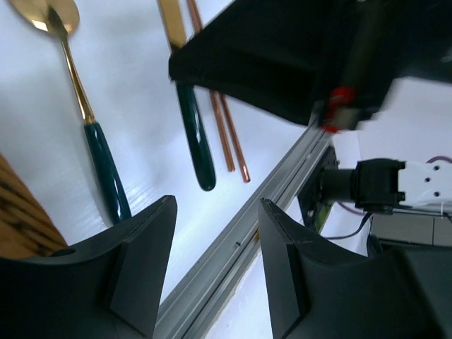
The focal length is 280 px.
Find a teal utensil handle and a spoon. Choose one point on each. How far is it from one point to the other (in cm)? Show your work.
Teal utensil handle: pixel (115, 199), depth ≈ 20.4 cm
Spoon: pixel (55, 17), depth ≈ 17.9 cm
Difference across the image ≈ 12.5 cm
Depth difference = 20.4 − 17.9 = 2.5 cm
Total distance = √(difference across the image² + depth difference²) = √(12.5² + 2.5²) = 12.7 cm
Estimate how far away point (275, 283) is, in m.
0.098
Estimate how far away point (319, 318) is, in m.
0.060
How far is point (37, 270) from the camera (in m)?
0.044
